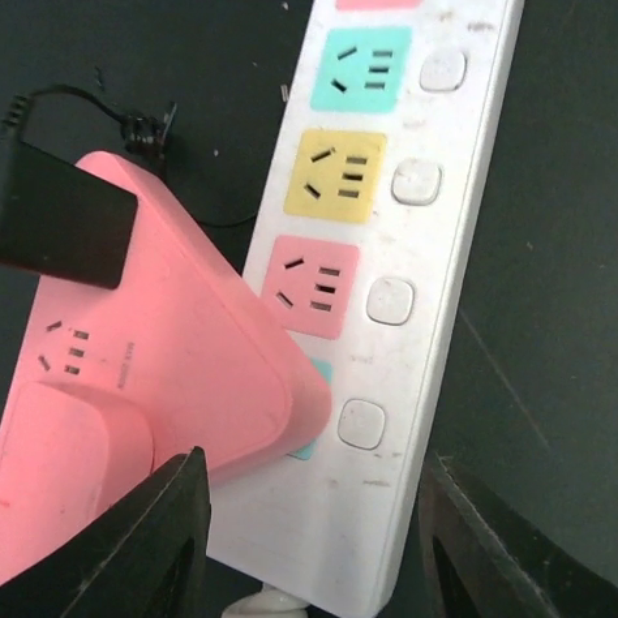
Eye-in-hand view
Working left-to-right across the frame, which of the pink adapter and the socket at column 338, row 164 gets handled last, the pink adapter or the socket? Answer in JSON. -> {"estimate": "the socket"}
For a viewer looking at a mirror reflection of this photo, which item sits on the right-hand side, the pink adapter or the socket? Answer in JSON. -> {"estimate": "the pink adapter"}
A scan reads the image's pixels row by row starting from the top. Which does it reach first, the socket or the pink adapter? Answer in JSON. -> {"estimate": "the socket"}
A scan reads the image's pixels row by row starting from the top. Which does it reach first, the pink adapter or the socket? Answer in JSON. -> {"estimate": "the socket"}
